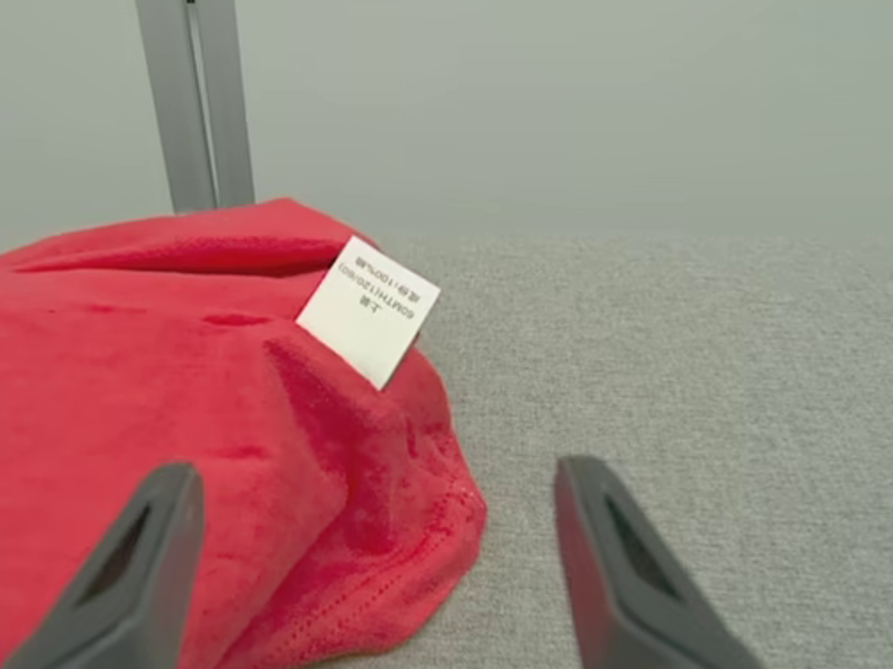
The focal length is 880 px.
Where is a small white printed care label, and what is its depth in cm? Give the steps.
Pixel: (364, 316)
Endpoints: (321, 281), (412, 340)
Apparent size = sqrt((412 - 321)^2 + (340 - 281)^2) = 108 px
Actual size ≈ 2.6 cm
Depth = focal length * actual size / apparent size = 880 * 2.6 / 108 = 21.2 cm
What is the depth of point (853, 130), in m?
0.665
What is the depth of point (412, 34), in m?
0.660
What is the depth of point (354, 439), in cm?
20.4
